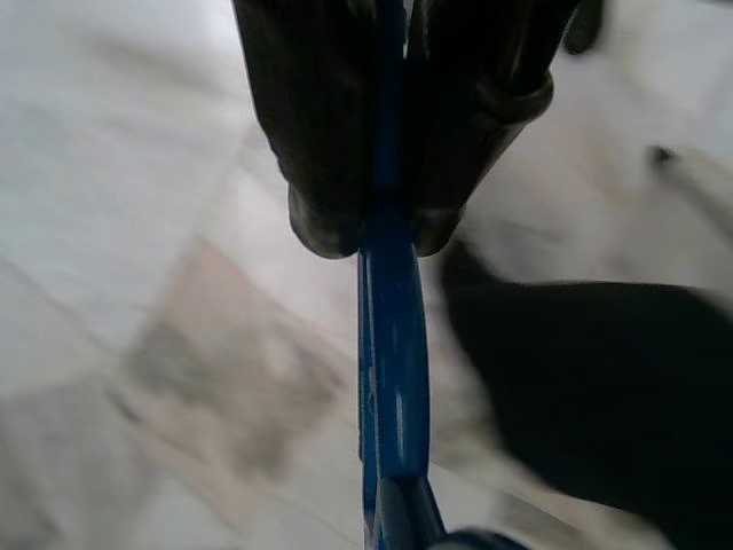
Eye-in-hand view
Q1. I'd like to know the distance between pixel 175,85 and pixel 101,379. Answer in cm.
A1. about 41.7 cm

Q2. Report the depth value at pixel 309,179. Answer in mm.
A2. about 66 mm

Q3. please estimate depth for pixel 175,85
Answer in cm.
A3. about 58.2 cm

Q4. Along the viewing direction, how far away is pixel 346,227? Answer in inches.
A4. about 3.1 in

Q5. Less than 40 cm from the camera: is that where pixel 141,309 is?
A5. no

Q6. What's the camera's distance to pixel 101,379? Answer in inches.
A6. about 25.4 in

